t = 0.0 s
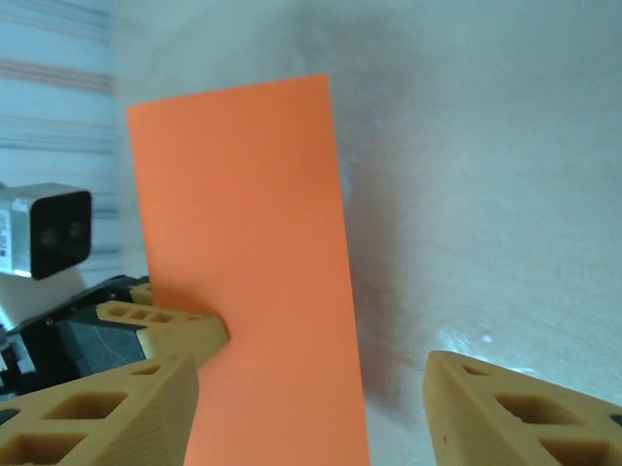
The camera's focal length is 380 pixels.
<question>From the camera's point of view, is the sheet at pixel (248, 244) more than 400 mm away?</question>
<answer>no</answer>
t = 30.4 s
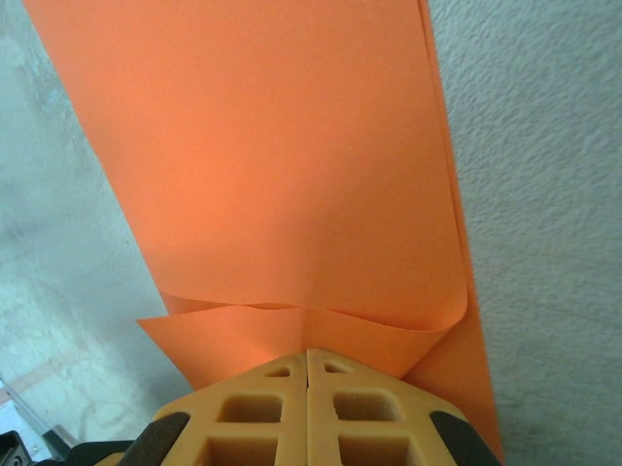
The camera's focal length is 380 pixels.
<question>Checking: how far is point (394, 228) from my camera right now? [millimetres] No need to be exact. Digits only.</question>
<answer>65</answer>
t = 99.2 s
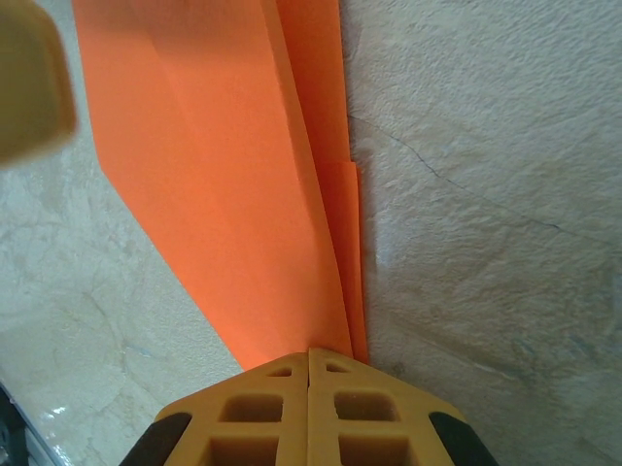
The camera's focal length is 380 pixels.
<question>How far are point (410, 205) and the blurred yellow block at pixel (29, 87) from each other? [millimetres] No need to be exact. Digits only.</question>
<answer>59</answer>
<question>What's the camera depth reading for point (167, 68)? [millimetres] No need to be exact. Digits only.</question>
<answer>90</answer>
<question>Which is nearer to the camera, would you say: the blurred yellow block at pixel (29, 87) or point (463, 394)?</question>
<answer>blurred yellow block at pixel (29, 87)</answer>
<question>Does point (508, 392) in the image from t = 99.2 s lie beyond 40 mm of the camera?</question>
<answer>yes</answer>
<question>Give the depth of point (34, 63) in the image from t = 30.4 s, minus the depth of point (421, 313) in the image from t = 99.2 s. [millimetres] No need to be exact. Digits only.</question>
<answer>47</answer>
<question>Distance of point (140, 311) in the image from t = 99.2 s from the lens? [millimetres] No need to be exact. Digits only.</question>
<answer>140</answer>
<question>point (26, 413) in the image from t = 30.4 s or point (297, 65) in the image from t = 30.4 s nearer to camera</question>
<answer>point (297, 65) in the image from t = 30.4 s</answer>
